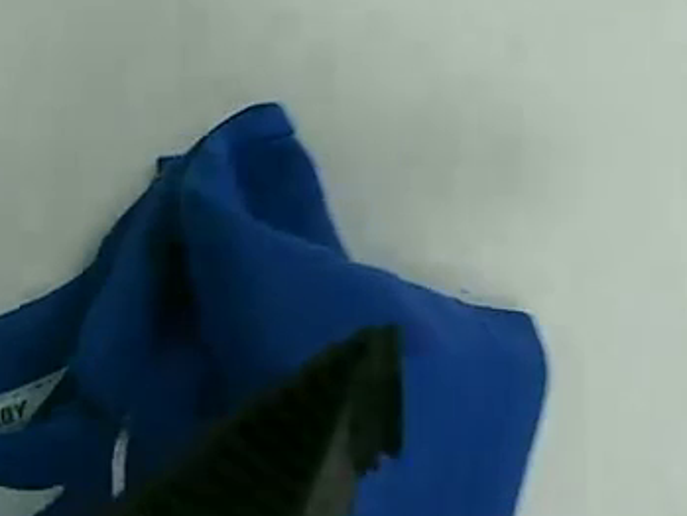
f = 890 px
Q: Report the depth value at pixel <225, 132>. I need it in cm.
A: Close to 20.3 centimetres.
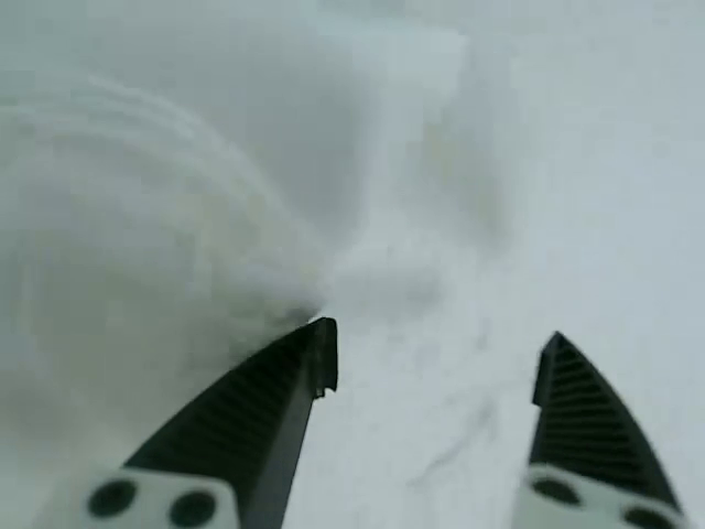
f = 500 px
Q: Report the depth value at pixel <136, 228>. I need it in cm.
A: Close to 13.3 centimetres.
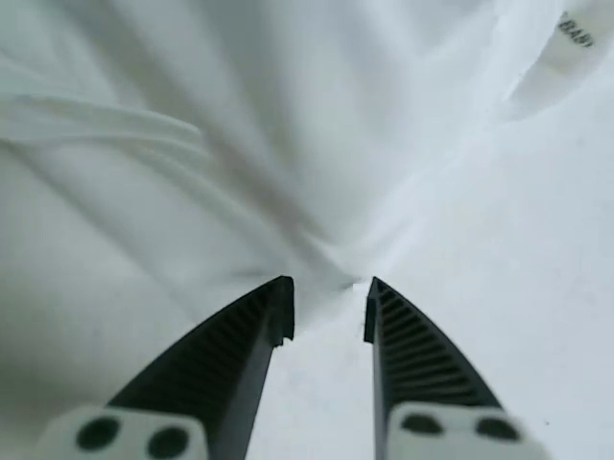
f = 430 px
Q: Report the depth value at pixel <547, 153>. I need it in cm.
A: Close to 13.6 centimetres.
